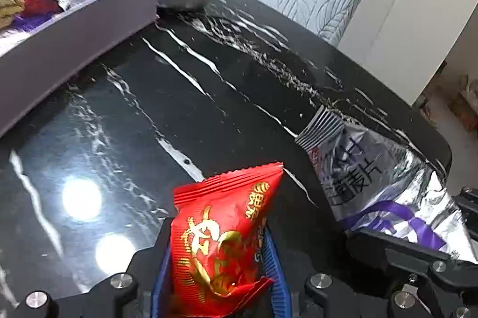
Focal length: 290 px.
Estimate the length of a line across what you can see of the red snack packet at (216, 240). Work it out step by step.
Physical size ≈ 3.4 cm
Opposite edges: (171, 240), (262, 240)
Size in pixels = 262 - 171 = 91 px
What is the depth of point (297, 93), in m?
0.252
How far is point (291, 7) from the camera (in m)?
0.460
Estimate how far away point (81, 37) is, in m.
0.209
